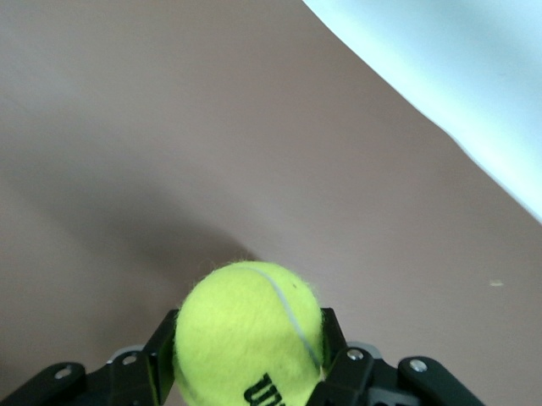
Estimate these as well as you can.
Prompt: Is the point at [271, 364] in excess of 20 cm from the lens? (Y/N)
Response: N

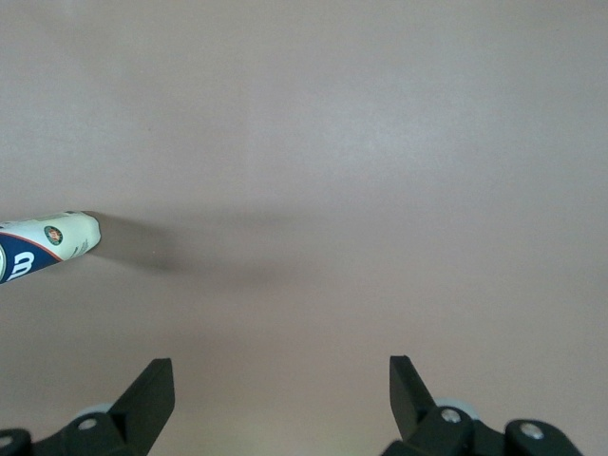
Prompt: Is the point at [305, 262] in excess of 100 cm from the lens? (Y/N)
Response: N

